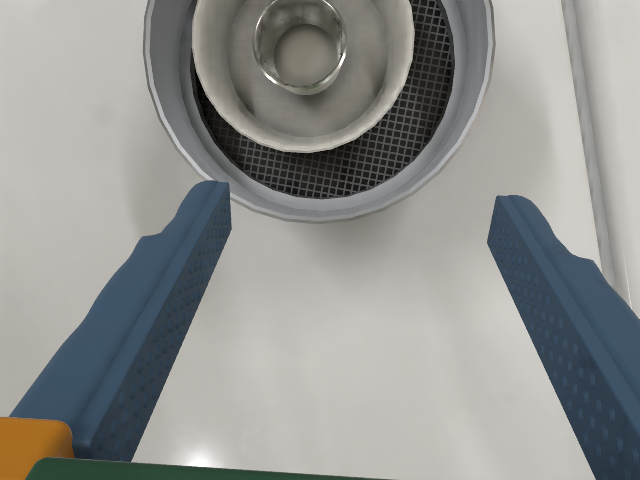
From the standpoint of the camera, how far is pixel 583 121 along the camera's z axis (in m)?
0.33

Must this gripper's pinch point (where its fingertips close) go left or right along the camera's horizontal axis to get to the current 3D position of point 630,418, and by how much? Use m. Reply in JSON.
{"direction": "right", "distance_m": 0.037}

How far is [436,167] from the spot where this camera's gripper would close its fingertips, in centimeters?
7.8

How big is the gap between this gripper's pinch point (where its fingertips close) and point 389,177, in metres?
0.12

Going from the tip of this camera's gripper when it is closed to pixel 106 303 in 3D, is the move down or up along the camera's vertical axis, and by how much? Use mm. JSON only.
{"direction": "down", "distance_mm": 21}

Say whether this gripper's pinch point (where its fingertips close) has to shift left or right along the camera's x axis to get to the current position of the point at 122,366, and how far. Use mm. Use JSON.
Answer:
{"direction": "left", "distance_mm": 46}

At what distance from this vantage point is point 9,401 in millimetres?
356

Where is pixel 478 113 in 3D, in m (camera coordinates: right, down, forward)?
(0.068, -0.054, 0.228)

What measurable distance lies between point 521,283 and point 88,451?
4.13 inches

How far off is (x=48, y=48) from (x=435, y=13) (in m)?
0.23

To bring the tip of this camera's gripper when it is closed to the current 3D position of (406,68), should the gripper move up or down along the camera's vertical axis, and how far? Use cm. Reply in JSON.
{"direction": "up", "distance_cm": 6.8}

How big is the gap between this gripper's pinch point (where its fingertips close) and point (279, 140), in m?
0.10

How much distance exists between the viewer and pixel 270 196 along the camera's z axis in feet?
0.91

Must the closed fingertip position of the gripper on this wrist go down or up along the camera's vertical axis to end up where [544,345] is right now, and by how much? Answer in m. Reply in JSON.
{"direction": "down", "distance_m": 0.032}

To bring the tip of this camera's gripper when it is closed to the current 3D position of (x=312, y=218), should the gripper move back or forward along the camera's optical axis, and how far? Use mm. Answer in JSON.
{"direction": "forward", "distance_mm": 70}

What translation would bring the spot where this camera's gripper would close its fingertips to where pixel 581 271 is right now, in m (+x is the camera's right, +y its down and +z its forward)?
(0.047, 0.016, -0.045)

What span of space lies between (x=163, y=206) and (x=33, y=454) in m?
0.27

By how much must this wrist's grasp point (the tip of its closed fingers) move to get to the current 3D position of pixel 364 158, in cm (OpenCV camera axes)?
(1.1, -3.4, 11.2)

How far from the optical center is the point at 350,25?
26.8 cm

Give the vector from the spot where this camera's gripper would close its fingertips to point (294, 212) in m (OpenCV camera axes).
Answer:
(-0.025, -0.004, 0.086)
